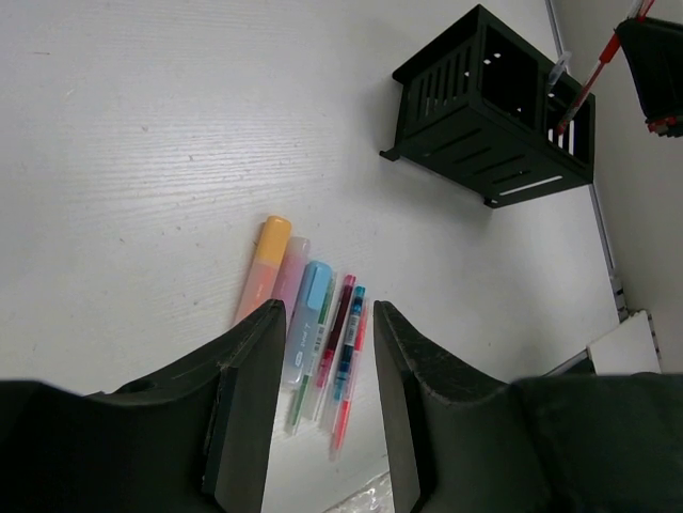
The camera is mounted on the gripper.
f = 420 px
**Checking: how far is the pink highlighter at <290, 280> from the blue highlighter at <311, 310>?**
3.4 cm

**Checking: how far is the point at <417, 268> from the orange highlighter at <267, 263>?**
18.1 cm

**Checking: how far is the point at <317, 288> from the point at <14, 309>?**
22.4 cm

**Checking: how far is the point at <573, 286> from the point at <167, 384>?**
66.0 cm

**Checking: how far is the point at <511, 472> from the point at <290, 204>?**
36.9 cm

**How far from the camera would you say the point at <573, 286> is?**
61.9 cm

